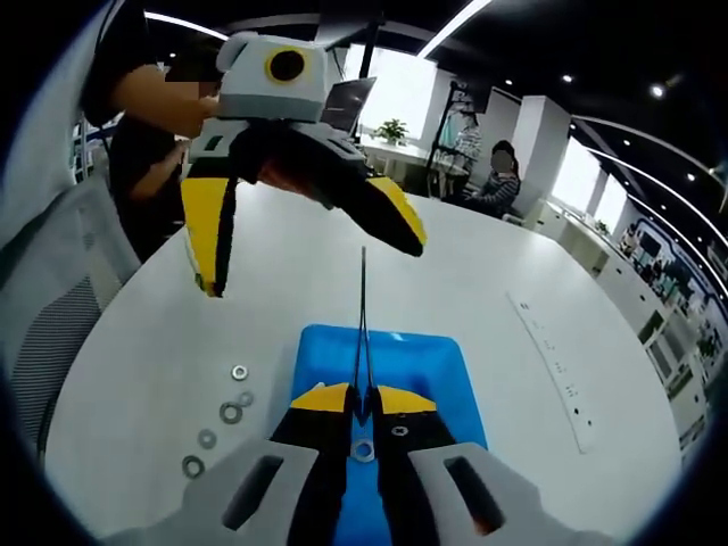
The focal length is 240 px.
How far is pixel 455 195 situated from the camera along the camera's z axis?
213.2cm

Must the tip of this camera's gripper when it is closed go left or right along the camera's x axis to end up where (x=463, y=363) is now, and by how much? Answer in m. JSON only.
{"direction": "right", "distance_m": 0.070}

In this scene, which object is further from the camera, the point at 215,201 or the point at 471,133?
the point at 471,133

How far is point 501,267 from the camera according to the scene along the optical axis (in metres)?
0.434

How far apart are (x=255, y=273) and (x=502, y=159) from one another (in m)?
2.146

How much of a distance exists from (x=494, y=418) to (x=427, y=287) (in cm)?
19.6

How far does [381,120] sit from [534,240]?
12.609 ft

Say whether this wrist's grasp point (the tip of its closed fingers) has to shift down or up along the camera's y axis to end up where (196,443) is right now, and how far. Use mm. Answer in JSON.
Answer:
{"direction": "down", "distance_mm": 60}

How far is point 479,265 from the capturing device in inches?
16.48

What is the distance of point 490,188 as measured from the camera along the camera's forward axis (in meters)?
1.844

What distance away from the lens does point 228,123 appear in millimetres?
109

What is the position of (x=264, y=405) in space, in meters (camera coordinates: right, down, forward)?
(-0.079, 0.100, 0.158)

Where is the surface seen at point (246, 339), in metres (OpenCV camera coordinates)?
(-0.112, 0.058, 0.202)

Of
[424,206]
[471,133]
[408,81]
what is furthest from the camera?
[408,81]

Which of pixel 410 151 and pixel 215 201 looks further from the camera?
pixel 410 151

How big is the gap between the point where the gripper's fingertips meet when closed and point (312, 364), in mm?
65

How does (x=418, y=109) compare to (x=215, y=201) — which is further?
(x=418, y=109)

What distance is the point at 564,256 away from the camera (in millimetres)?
667

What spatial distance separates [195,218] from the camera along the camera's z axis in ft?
0.249

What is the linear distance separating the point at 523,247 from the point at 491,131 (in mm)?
4256

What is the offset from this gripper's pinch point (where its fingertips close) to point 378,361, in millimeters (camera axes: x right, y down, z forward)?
(7, 6, 63)

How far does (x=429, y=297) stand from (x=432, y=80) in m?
4.590

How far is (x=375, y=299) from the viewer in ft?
0.937

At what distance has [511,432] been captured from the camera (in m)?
0.163

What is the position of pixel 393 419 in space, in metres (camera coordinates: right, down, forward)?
(0.010, 0.052, 0.077)

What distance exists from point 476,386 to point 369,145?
2245 mm

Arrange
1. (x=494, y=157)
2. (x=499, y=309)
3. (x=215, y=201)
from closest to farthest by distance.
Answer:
(x=215, y=201)
(x=499, y=309)
(x=494, y=157)
